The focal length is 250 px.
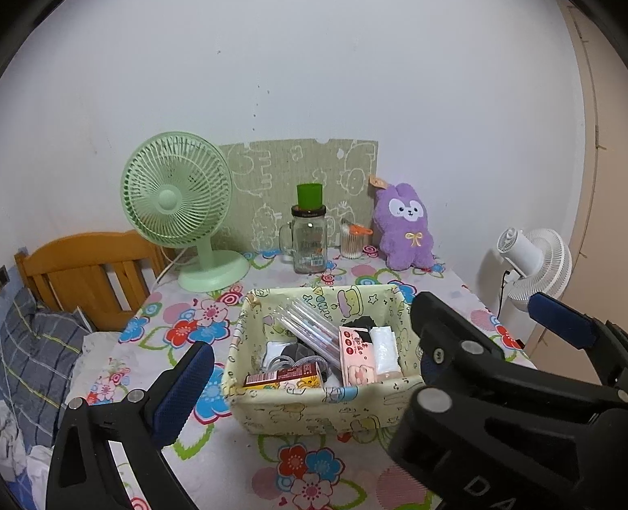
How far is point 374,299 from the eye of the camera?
0.315m

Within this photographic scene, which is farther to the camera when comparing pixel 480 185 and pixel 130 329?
pixel 480 185

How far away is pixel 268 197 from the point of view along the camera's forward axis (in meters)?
0.603

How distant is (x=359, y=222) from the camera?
0.653 metres

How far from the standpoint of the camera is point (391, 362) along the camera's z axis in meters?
0.251

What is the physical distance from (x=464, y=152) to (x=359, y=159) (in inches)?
12.77

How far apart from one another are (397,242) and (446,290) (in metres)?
0.151

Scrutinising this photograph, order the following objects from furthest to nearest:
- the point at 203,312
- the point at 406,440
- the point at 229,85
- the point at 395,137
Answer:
1. the point at 395,137
2. the point at 229,85
3. the point at 203,312
4. the point at 406,440

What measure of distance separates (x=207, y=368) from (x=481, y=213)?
33.12 inches

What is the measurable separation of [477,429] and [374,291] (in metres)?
0.279

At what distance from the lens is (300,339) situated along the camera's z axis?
0.928 feet

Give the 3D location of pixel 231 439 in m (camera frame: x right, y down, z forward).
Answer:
(-0.093, 0.202, 0.210)

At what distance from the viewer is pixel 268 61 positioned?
451mm

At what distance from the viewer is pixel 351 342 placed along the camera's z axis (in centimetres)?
26.0

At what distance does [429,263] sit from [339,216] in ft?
0.840

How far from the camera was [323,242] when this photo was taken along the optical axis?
516mm

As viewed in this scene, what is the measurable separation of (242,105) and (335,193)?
0.318 meters

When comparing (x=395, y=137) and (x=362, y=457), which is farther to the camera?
(x=395, y=137)

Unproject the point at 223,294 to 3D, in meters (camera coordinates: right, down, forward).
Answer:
(-0.184, 0.077, 0.476)

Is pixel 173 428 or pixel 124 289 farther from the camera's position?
pixel 124 289

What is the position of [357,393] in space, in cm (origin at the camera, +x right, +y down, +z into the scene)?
(3.5, 11.1, 17.5)

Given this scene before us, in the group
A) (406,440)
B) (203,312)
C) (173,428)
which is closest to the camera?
(406,440)

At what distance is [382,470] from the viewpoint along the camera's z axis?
17.4cm
